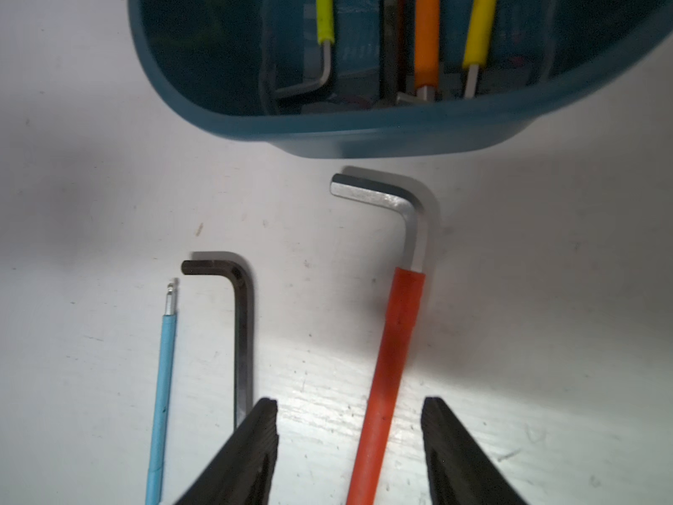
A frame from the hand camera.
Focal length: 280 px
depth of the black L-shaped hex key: 0.151 metres
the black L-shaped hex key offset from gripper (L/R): 0.063 metres left
